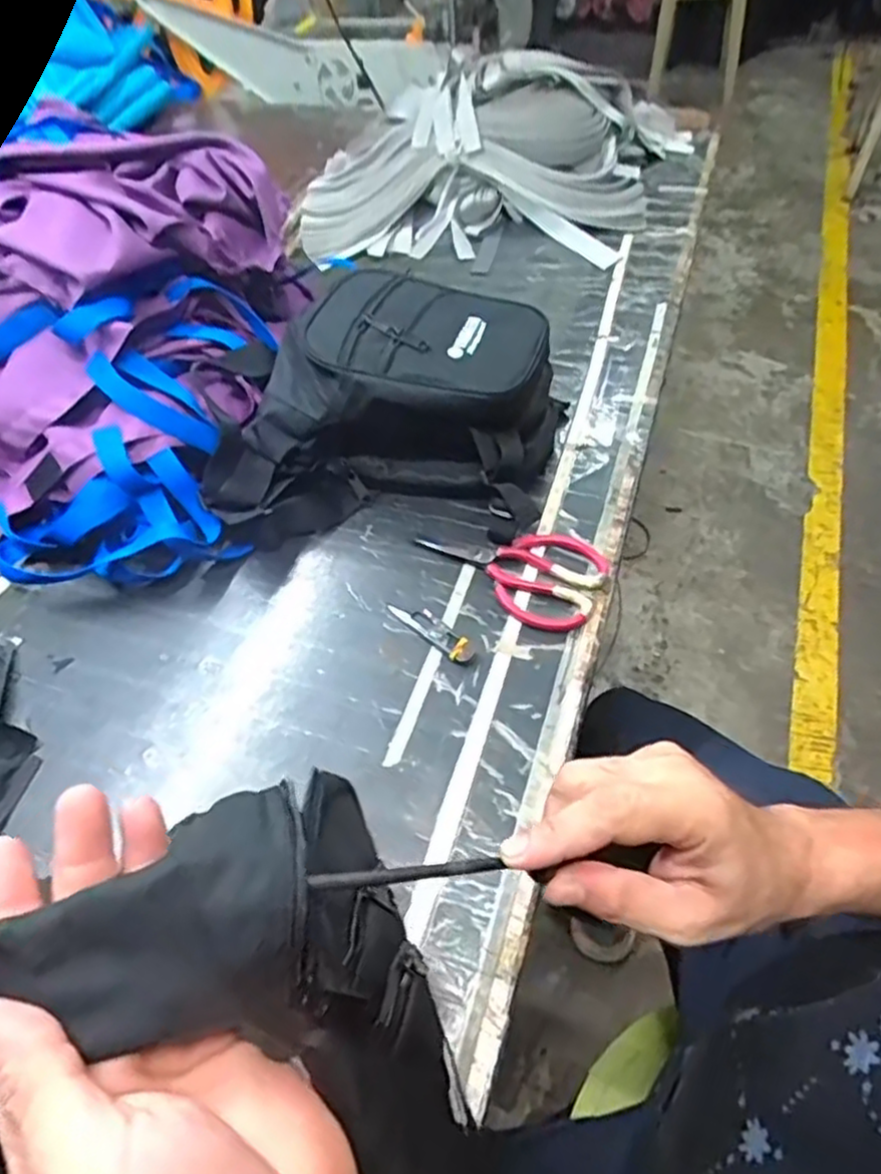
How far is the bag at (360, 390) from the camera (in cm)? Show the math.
Edge pixels: (212, 454), (551, 452)
True size ≈ 33.7 cm
Size in pixels = √((551 - 212)² + (454 - 452)²) = 339 px
Focal length ≈ 710 px
Depth = focal length · true size / size in pixels = 710 · 33.7 / 339 = 70.6 cm
